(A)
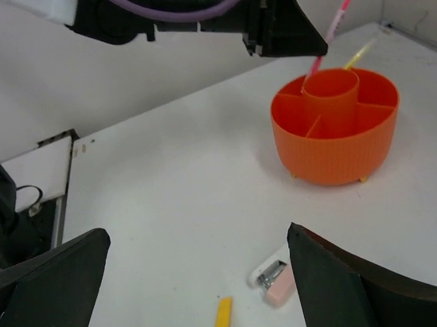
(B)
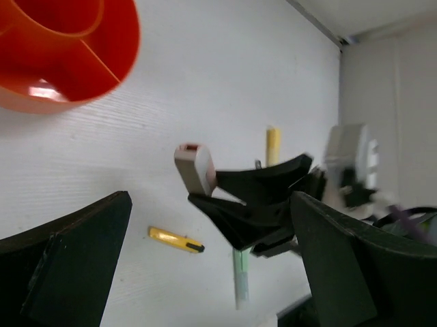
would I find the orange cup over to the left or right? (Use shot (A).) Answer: right
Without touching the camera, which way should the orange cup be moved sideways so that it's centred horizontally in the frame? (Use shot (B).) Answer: right
